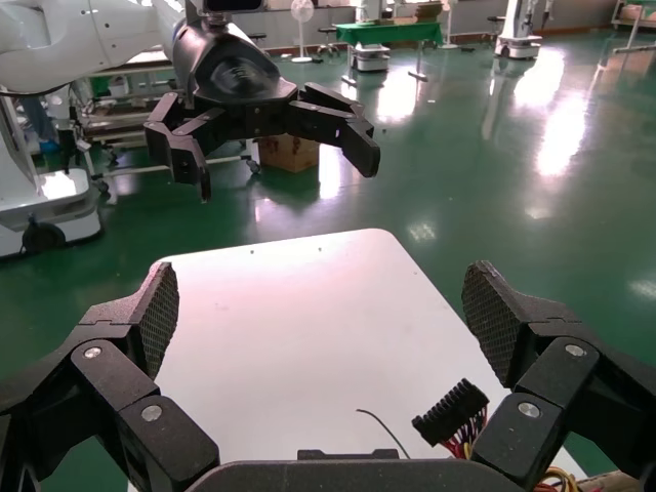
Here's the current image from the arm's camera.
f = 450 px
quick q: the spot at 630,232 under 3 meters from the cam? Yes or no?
yes
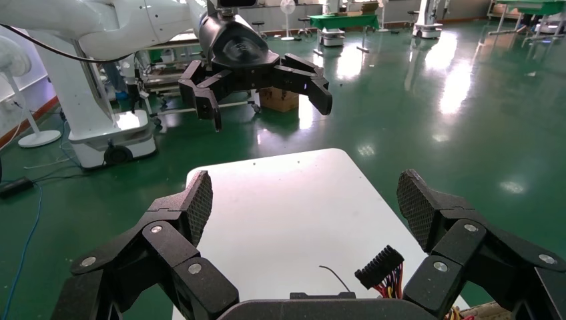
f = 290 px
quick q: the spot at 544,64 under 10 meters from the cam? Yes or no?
yes
